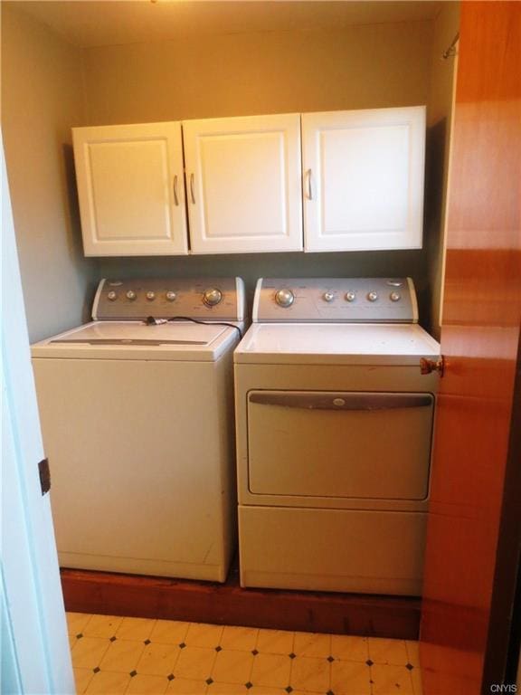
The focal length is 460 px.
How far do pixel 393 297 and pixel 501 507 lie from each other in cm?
145

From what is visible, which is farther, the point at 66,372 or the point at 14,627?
the point at 66,372

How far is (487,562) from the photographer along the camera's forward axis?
77 cm

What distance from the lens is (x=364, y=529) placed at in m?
1.64

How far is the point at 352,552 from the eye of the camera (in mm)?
1660

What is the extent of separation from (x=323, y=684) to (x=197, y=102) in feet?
7.93

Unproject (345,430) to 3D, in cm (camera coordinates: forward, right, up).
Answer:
(158, 29, -28)

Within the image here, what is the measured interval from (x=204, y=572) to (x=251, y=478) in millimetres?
440

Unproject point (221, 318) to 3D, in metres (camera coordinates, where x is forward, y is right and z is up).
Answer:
(2.13, -0.18, 0.14)

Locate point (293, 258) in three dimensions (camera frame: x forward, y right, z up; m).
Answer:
(2.28, 0.16, 0.44)

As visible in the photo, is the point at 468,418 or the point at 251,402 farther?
the point at 251,402

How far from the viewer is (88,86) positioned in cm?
225

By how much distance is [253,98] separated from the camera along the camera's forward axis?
7.09 feet

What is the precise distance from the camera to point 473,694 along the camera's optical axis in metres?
0.83

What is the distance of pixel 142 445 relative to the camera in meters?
1.69

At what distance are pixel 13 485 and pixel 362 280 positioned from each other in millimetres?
1736

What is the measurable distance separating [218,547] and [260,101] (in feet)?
6.43

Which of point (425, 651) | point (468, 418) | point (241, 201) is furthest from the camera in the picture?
point (241, 201)

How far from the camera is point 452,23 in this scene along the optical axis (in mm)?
1755

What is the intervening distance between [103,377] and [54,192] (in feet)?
3.13

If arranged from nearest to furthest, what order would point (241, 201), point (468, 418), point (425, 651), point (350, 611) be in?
point (468, 418) → point (425, 651) → point (350, 611) → point (241, 201)

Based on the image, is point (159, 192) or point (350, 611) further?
point (159, 192)

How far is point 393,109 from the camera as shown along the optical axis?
6.01ft
